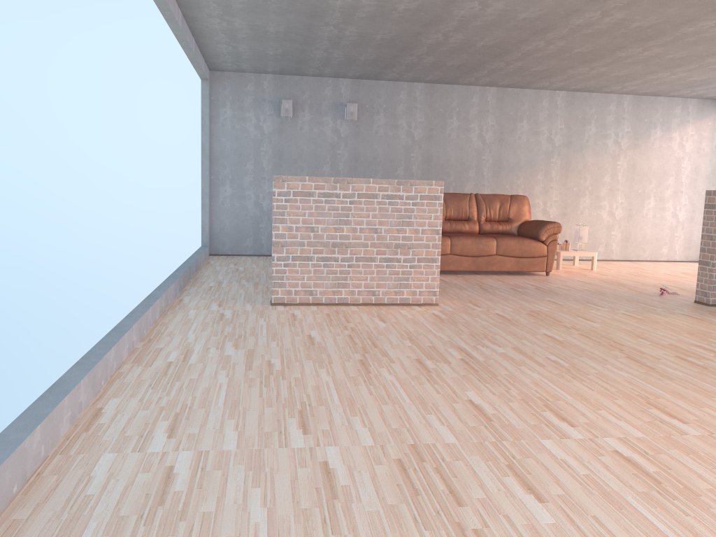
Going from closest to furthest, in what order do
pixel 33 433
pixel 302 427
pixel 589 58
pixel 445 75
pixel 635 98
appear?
pixel 33 433
pixel 302 427
pixel 589 58
pixel 445 75
pixel 635 98

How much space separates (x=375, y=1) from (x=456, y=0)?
639 mm

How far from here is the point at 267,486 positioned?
201cm

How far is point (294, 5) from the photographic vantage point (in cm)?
516

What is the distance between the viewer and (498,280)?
273 inches

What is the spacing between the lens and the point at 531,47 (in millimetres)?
6406

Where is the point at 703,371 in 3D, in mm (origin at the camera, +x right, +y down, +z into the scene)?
(1962, 585, 3518)

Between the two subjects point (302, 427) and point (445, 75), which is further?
point (445, 75)

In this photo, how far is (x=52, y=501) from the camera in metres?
1.88

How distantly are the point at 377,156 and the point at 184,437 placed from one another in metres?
6.78

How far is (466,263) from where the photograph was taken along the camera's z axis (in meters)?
7.29

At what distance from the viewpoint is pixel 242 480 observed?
2.05 metres

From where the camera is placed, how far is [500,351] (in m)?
3.83

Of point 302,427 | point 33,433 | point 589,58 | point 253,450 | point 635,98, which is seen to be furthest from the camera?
point 635,98

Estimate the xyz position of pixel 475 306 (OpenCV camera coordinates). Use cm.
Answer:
(100, 33, 531)

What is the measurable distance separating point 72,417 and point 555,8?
4626 mm

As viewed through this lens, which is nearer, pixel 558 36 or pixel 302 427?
pixel 302 427

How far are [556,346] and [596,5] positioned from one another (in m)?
2.82

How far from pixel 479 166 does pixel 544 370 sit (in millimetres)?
5906

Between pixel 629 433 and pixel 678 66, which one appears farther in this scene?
pixel 678 66

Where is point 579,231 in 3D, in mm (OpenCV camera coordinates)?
(2957, -491, 8286)

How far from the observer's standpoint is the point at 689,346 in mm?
4110

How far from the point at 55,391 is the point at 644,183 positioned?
902 centimetres
